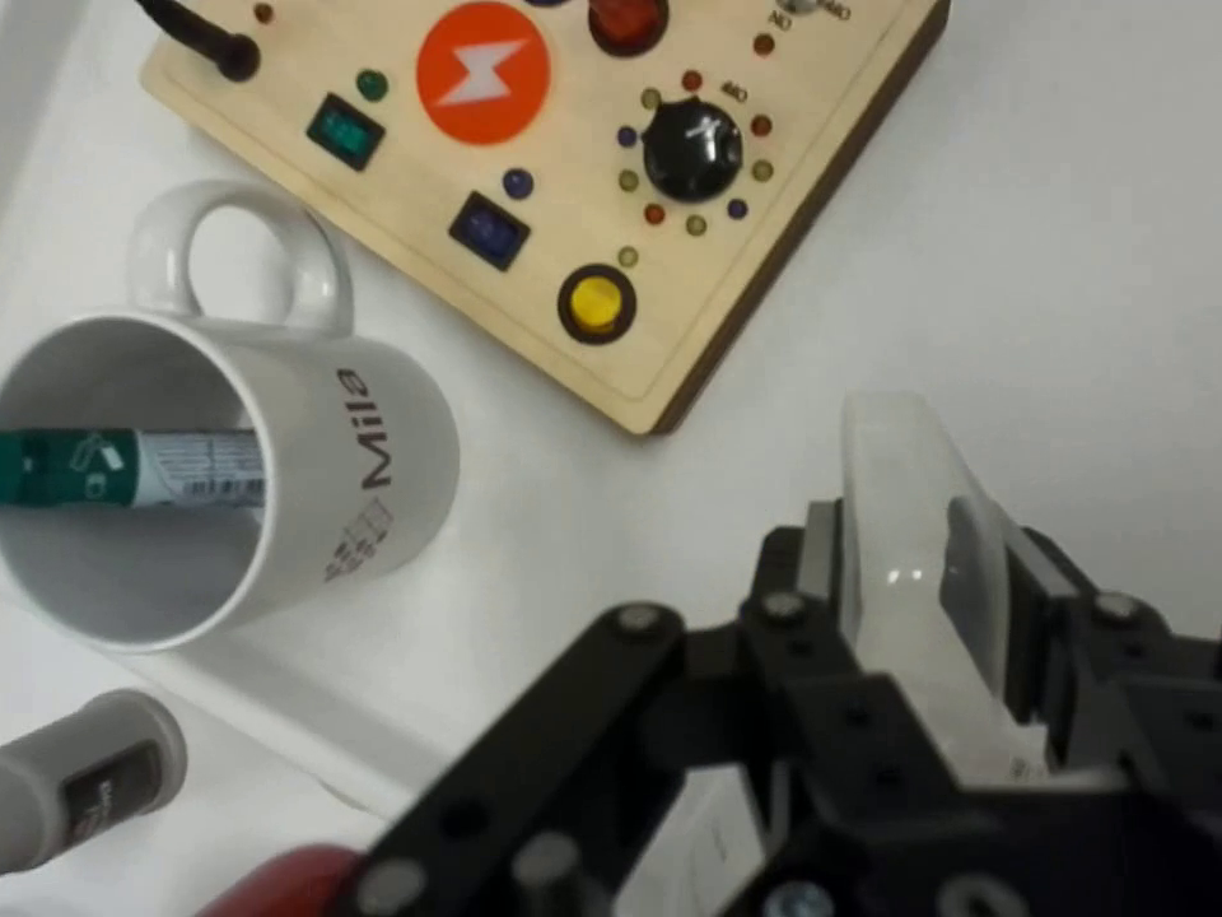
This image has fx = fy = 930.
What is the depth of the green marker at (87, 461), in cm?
24.2
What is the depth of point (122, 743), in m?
0.336
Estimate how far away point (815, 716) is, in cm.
9.8
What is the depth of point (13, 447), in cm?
23.1
